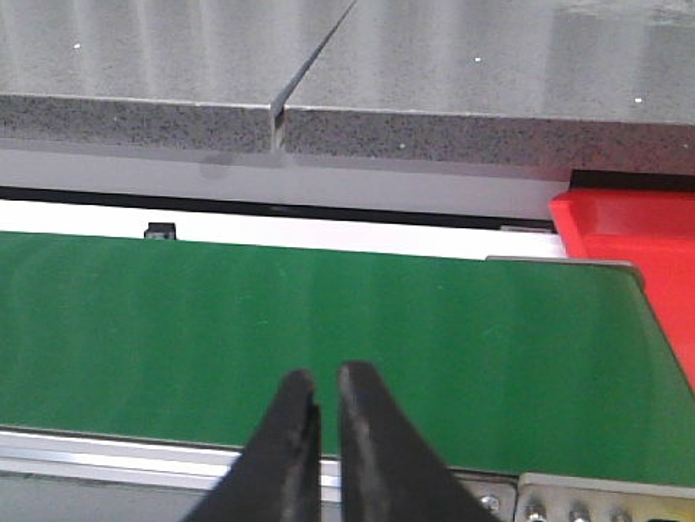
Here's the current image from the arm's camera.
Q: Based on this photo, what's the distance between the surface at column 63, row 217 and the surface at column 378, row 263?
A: approx. 32.4 cm
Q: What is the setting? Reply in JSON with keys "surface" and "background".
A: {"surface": "flat green panel with a metallic edge", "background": "speckled grey stone-like slabs"}
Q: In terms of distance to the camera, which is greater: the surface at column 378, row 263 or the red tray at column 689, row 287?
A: the red tray at column 689, row 287
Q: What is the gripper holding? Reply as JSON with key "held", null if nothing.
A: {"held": null}
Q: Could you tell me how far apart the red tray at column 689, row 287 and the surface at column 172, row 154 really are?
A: approx. 39.1 cm
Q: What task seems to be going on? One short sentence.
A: No clear task is visible; the empty gripper is just over a flat green surface.
